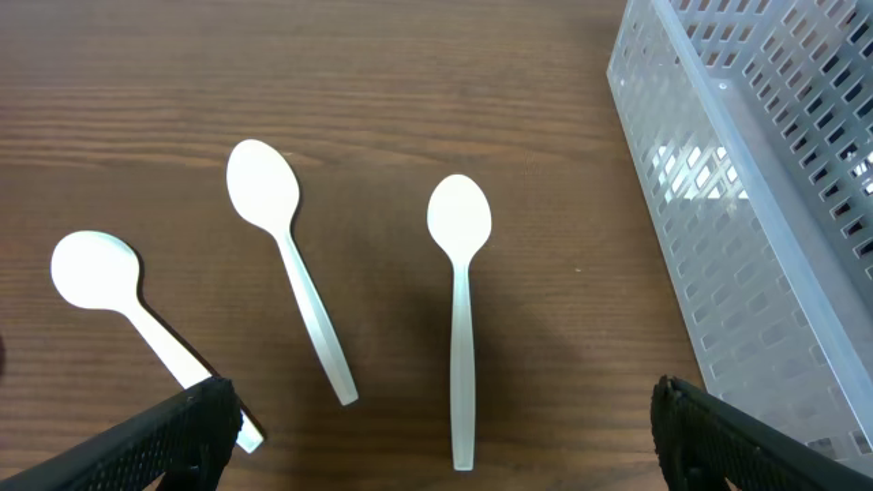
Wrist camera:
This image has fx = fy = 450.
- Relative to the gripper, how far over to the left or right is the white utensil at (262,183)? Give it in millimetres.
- left 104 millimetres
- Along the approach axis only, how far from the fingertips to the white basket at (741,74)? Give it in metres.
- roughly 0.291 metres
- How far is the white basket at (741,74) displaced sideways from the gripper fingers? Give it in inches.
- right 9.1 inches
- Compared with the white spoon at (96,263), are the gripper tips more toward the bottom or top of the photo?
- bottom
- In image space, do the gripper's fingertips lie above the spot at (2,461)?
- yes
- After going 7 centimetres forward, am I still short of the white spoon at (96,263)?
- yes
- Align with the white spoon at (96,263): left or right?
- left
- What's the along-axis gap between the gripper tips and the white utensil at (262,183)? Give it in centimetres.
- roughly 18.1 centimetres
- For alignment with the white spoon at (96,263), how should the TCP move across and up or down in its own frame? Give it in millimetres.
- left 183 millimetres, then down 39 millimetres
